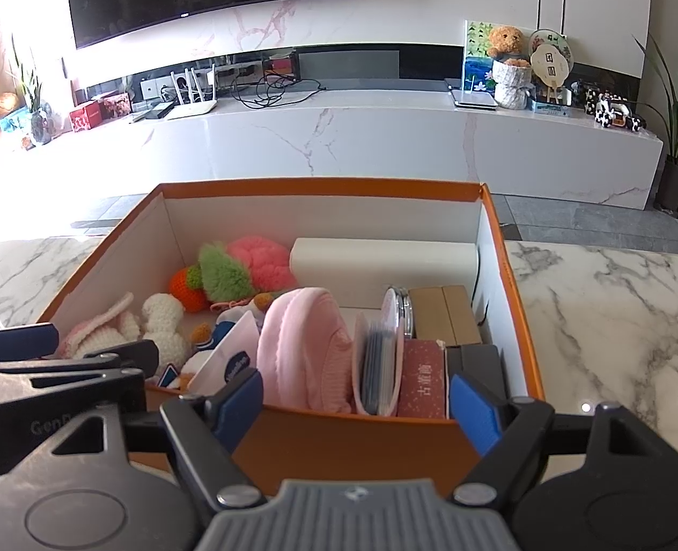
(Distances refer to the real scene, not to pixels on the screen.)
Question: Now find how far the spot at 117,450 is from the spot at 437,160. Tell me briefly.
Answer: Somewhere around 137.8 cm.

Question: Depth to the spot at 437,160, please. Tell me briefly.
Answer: It's 131.7 cm away.

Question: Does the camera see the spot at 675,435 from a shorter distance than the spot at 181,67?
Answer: Yep.

